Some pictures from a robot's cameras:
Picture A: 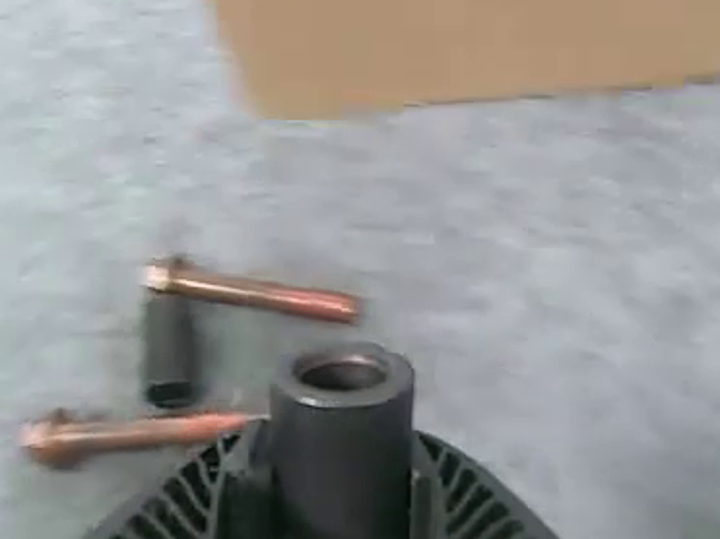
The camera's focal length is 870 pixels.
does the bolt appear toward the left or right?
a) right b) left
b)
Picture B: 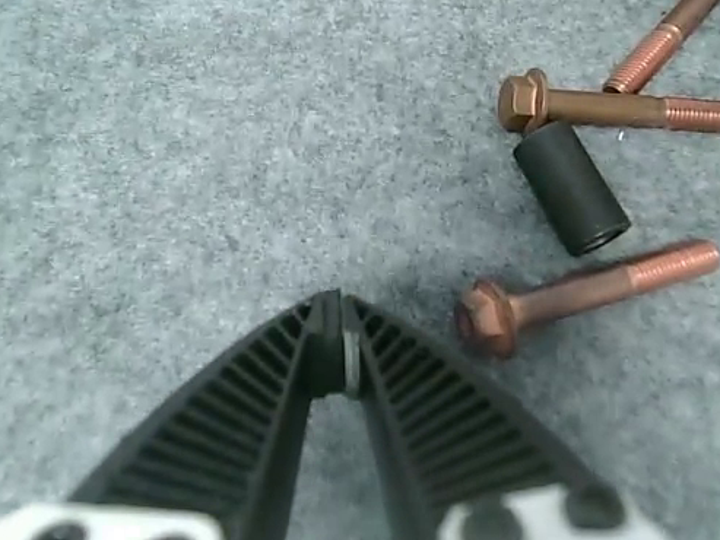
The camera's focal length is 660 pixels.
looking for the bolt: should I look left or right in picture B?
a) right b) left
a)
